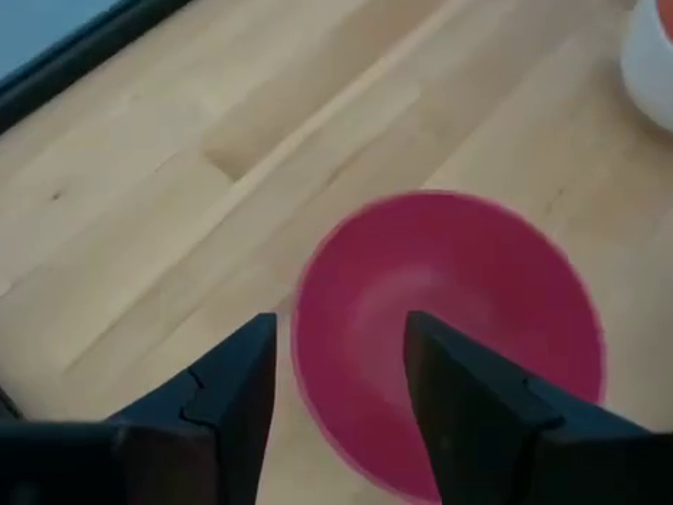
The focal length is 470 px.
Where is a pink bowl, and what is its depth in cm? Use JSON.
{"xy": [434, 253], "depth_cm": 27.0}
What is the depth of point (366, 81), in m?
0.355
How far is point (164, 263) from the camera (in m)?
0.304
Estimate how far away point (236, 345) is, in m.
0.084
